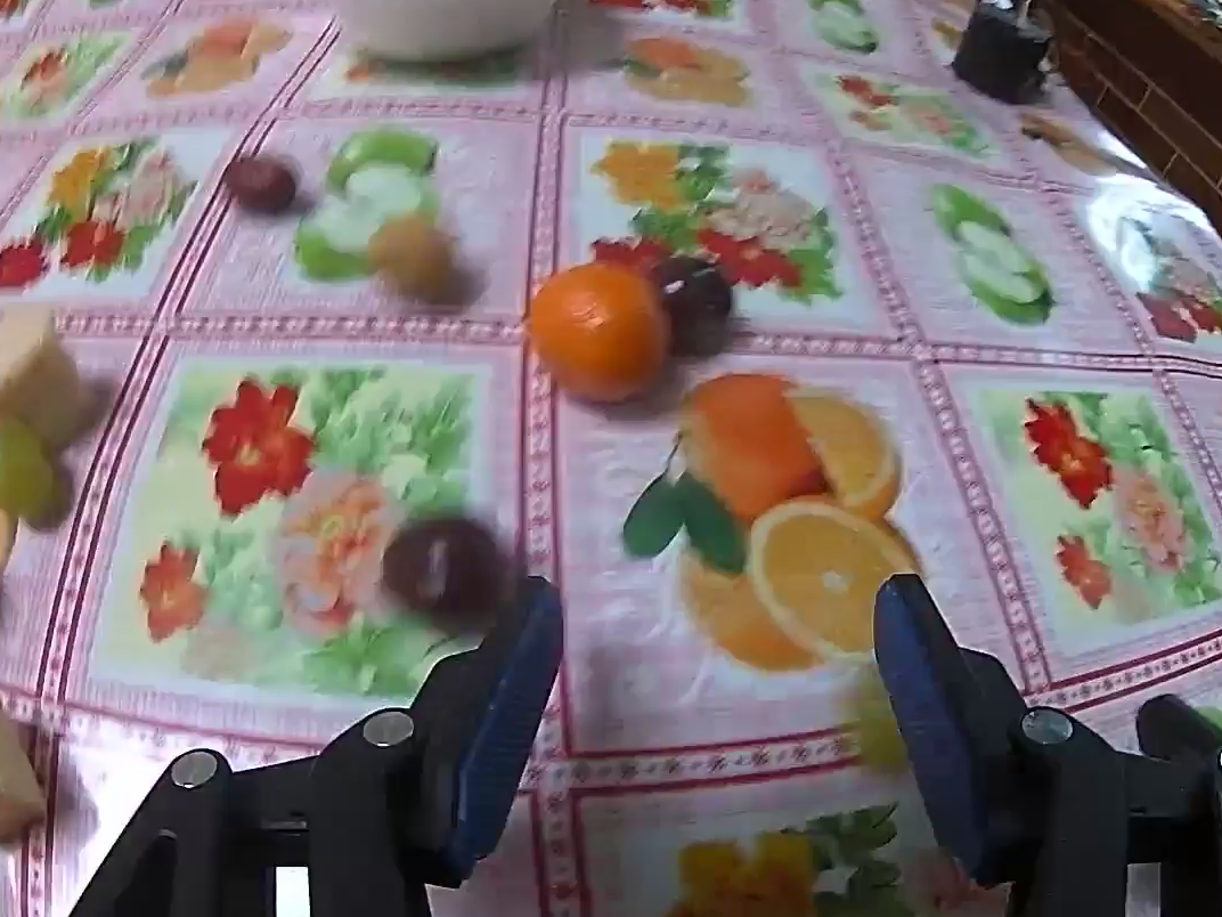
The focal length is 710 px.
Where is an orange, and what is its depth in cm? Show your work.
Location: (595, 322)
Opposite edges: (569, 268), (632, 394)
Size in the image = √((632 − 569)² + (394 − 268)²) = 141 px
Physical size ≈ 3.6 cm
Distance from the camera = focal length × physical size ÷ size in the image = 710 × 3.6 ÷ 141 = 18.1 cm
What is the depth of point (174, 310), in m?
0.176
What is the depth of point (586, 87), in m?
0.290
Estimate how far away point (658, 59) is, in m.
0.318
